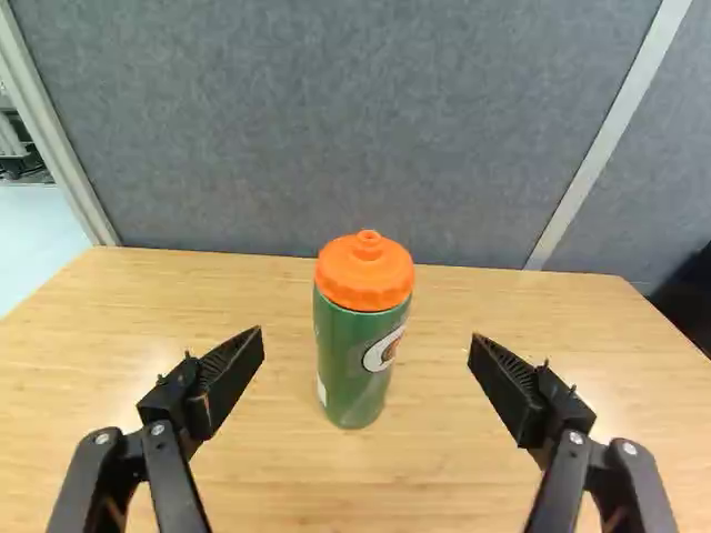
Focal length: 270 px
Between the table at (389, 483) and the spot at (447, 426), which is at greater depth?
the spot at (447, 426)

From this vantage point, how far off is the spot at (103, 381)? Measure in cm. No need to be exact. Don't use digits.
thirty centimetres

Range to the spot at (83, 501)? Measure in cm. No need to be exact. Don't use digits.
eight centimetres

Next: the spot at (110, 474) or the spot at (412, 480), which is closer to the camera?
the spot at (110, 474)

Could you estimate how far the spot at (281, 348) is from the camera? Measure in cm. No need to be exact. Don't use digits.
thirty-five centimetres

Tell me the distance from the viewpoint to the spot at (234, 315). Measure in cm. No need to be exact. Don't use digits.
thirty-nine centimetres

